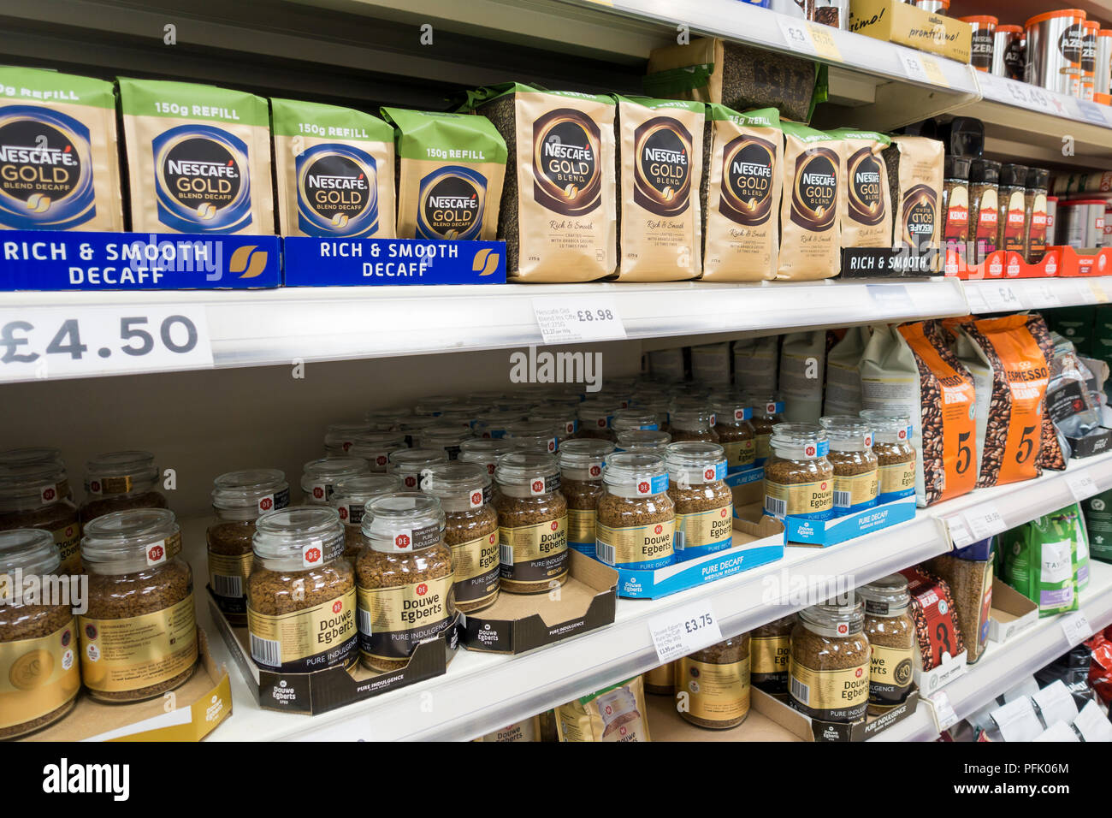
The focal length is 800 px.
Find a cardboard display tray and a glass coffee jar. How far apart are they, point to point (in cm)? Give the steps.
Cardboard display tray: pixel (333, 678), depth ≈ 62.6 cm
Glass coffee jar: pixel (136, 607), depth ≈ 61.2 cm
Gap in the image plane ≈ 15.8 cm
Depth gap = 62.6 - 61.2 = 1.4 cm
Straight-line distance = √(gap in the image plane² + depth gap²) = √(15.8² + 1.4²) = 15.9 cm
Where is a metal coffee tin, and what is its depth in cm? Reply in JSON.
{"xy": [1055, 50], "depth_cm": 125.4}
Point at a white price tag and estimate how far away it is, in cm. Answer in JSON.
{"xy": [578, 318], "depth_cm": 71.9}
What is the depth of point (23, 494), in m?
0.736
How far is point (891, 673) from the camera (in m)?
1.018
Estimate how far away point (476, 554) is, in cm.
74.4
